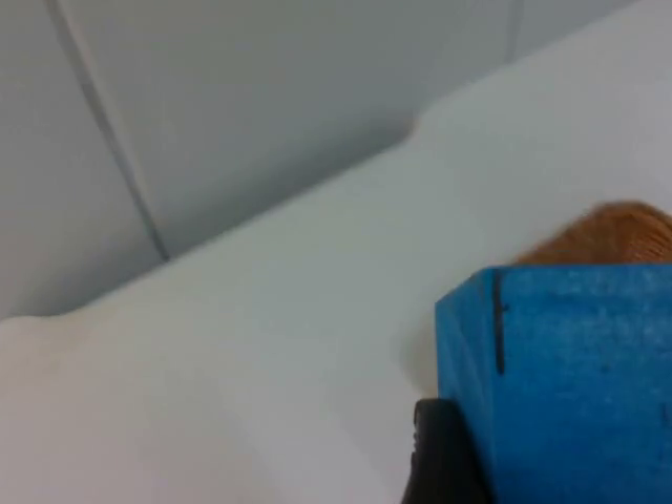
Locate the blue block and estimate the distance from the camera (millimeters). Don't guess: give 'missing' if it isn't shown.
(x=567, y=379), 91 mm
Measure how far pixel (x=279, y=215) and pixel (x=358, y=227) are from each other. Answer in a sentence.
It's about 71 mm.
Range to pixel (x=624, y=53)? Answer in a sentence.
Pixel (x=624, y=53) sits about 684 mm away.
